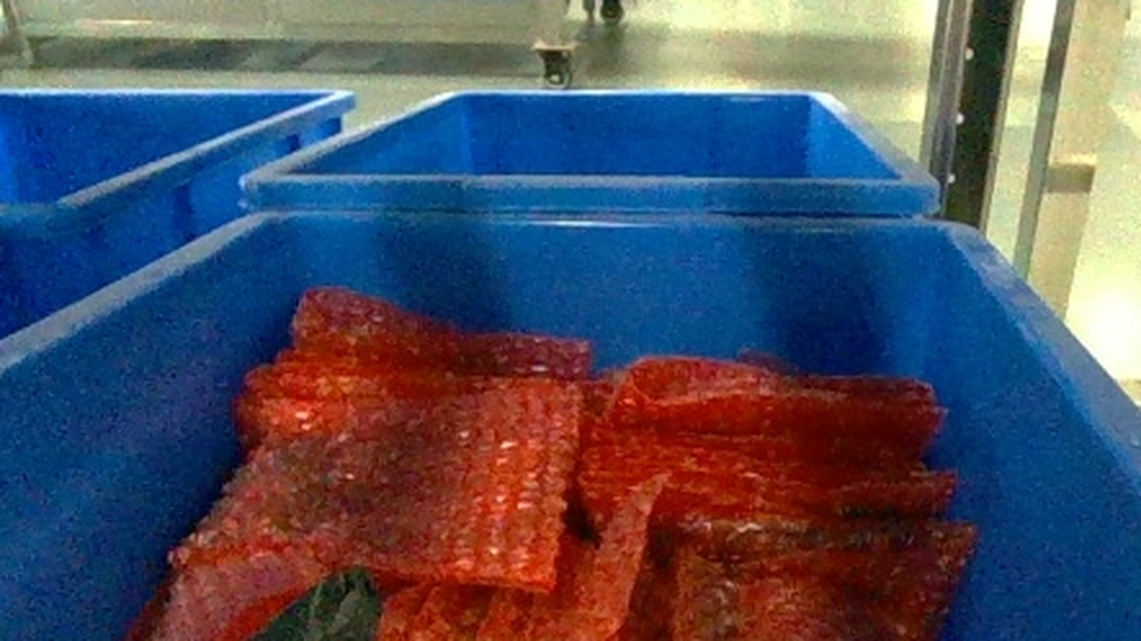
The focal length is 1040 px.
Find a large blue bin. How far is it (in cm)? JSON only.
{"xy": [748, 153], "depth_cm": 94.8}
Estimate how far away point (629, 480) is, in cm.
40.1
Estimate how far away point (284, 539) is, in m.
0.362
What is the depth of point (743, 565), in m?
0.390
